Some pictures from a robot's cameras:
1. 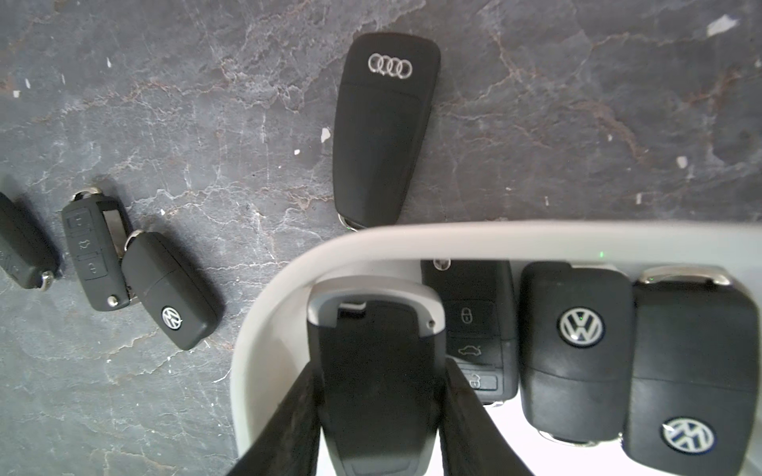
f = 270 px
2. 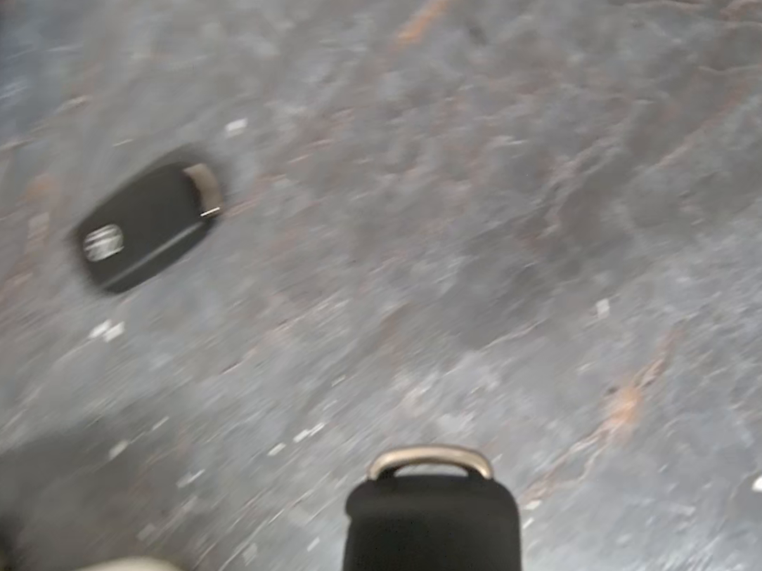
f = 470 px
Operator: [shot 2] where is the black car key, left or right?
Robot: left
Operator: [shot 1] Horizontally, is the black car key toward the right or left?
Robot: left
